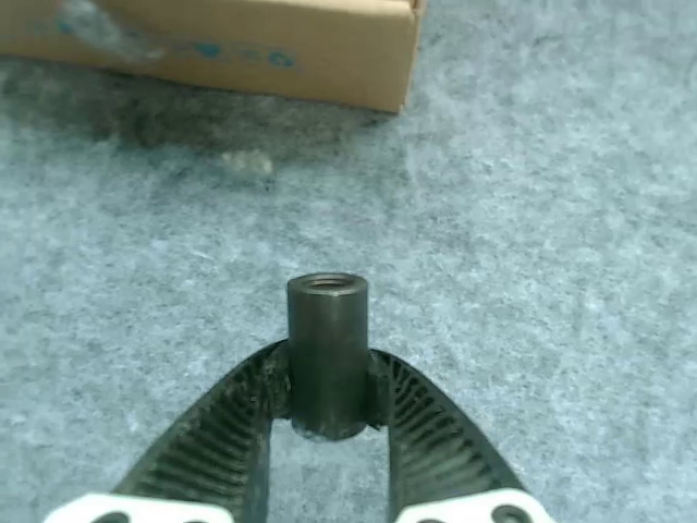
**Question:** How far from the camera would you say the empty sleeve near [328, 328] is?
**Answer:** About 10.5 centimetres.

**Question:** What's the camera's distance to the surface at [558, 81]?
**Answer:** Estimated at 17.1 centimetres.

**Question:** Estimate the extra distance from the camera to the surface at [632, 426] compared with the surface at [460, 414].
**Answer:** 5.5 centimetres more distance.

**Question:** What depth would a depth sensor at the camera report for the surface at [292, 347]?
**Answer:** The depth is 11.1 centimetres.

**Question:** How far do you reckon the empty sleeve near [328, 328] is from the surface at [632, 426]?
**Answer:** About 10.9 centimetres, straight-line.

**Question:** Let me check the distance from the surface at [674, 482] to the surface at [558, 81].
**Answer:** The distance is about 13.5 centimetres.

